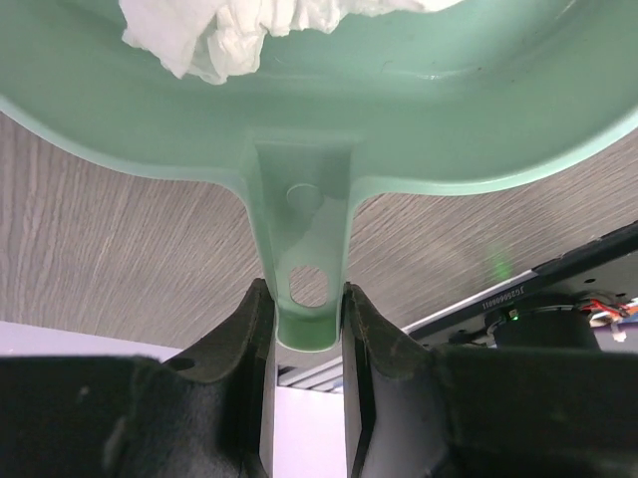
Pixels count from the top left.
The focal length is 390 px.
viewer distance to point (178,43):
3.5 inches
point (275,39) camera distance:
3.9 inches
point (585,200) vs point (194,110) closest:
Point (194,110)
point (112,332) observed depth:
12.8 inches
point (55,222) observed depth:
7.7 inches
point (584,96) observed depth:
3.1 inches
